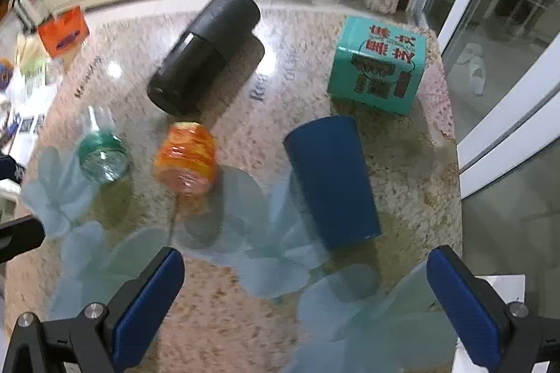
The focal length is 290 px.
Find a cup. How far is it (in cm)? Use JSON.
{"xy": [324, 150], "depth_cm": 25.0}
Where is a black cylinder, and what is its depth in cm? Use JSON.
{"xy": [225, 22], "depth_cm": 30.9}
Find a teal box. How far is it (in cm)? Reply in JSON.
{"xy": [379, 61], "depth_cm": 25.7}
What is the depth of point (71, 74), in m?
0.367
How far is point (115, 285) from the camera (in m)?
0.255
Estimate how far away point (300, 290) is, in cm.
26.5
